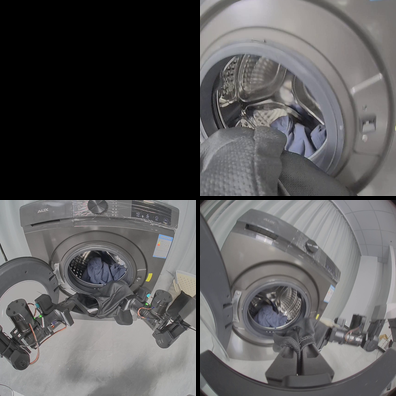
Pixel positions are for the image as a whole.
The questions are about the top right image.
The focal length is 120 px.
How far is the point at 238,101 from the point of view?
1.728ft

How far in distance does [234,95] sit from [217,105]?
0.241m

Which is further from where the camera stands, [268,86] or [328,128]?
[268,86]

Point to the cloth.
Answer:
(228, 186)

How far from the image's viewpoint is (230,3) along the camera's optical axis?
134mm

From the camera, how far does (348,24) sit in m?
0.123

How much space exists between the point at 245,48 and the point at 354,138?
194mm

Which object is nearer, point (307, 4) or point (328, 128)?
point (307, 4)

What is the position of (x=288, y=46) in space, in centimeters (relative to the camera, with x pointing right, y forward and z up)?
(-1.0, 14.7, 6.4)

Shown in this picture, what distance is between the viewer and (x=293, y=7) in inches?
5.07

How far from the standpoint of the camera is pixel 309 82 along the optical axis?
15.1 cm

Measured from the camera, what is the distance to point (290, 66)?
150 millimetres

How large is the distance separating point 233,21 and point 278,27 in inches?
3.00

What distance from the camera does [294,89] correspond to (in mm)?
450

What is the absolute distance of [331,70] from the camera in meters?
0.148

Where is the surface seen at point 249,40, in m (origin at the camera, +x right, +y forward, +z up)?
(-0.063, 0.150, 0.083)

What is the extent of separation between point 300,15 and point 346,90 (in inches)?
4.07

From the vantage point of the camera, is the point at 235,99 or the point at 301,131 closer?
the point at 301,131
